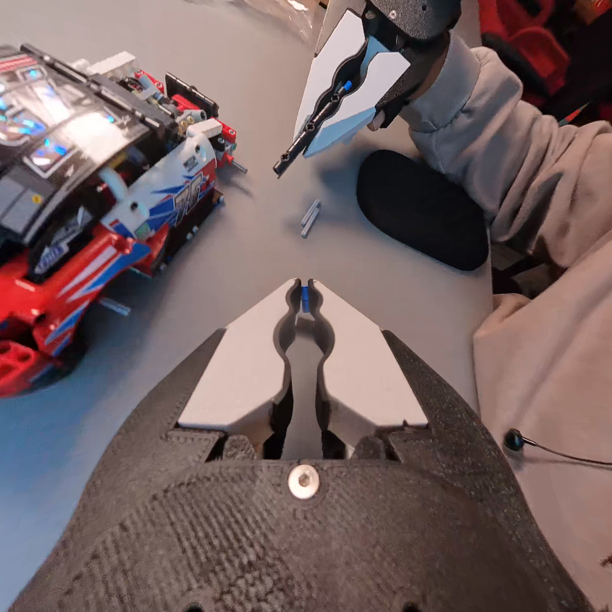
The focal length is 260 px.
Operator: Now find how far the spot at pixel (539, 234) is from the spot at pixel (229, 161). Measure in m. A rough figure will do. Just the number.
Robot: 0.38
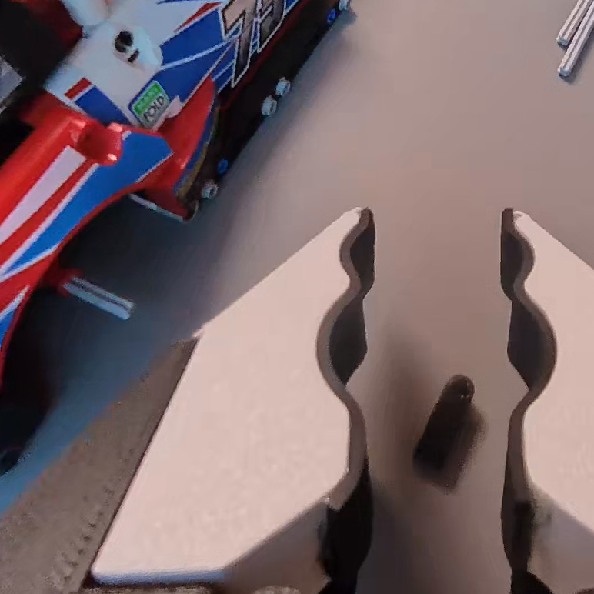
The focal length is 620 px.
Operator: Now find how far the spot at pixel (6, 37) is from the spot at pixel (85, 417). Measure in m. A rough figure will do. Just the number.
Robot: 0.09
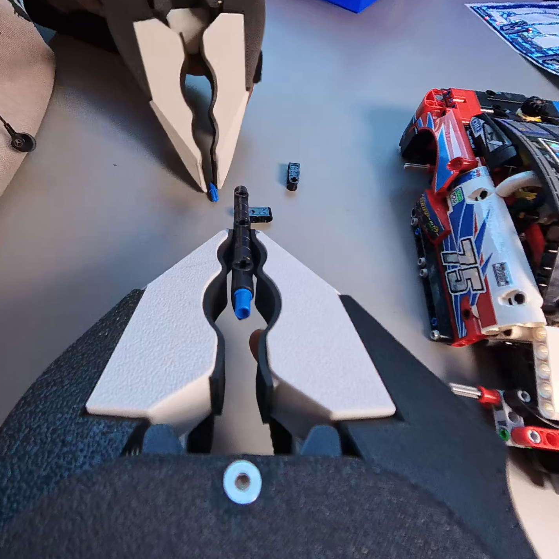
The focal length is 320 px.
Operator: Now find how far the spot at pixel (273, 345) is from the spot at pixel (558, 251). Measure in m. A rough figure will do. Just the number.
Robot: 0.15
